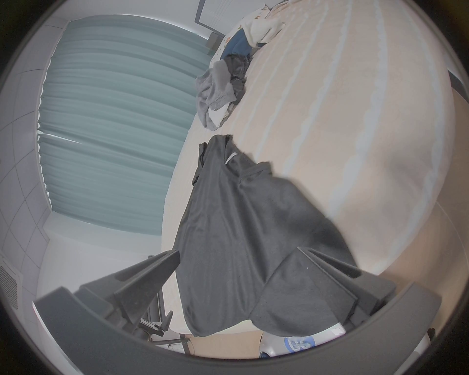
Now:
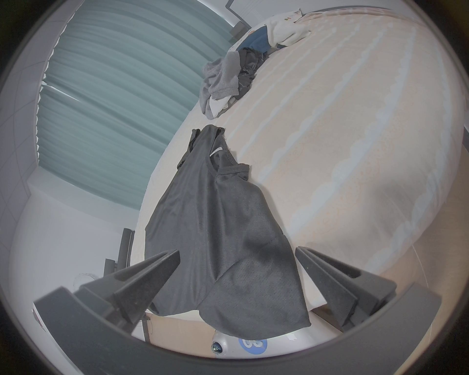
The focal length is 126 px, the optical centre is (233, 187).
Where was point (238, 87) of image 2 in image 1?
[234, 92]
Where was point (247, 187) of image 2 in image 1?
[277, 181]
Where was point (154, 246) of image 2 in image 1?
[185, 267]
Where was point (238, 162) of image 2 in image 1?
[256, 162]
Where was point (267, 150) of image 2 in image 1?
[284, 143]
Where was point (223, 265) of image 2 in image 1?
[270, 266]
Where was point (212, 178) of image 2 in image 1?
[234, 184]
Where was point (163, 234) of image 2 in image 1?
[193, 251]
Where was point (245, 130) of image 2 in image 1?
[254, 130]
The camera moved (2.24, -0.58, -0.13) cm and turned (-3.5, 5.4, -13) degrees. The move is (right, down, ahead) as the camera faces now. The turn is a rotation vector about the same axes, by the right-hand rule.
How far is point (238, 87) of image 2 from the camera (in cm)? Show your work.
Same point in image 1: (234, 92)
Lens distortion: too large to triangulate
Depth: about 29.9 cm
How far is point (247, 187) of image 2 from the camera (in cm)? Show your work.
Same point in image 1: (277, 181)
Lens distortion: small
With the camera's turn undone = (277, 181) rotated by (3.5, -5.4, 13) degrees = (265, 182)
Shift in x = 265 - 247 = 18 px
Pixels from centre = 265 - 233 = 32 px
Depth = (focal length * move right - pixels from centre * move ahead) / shift = (126 * 2.24 - 32 * (-0.13)) / 18 = (282.24 - (-4.16)) / 18 = 286.4 / 18 = 15.9 cm
